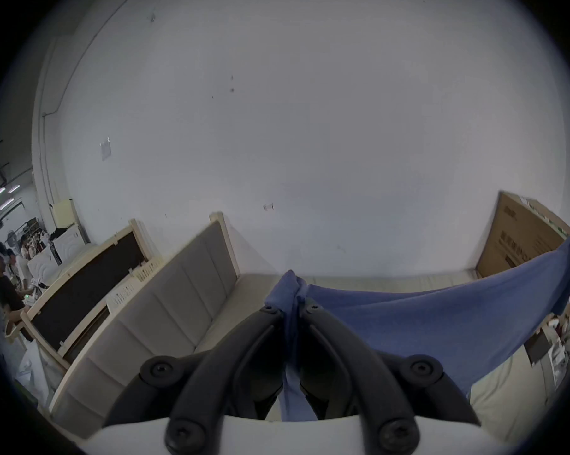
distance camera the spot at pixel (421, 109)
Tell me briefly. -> 464 mm from the camera.
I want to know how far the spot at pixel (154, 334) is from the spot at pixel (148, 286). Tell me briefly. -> ~166 mm
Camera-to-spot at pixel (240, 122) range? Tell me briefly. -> Its depth is about 660 mm.
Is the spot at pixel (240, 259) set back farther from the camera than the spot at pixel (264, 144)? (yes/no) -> Yes
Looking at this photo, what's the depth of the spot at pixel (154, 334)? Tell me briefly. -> The depth is 423 mm.
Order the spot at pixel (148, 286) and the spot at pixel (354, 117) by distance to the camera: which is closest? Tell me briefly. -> That's the spot at pixel (148, 286).
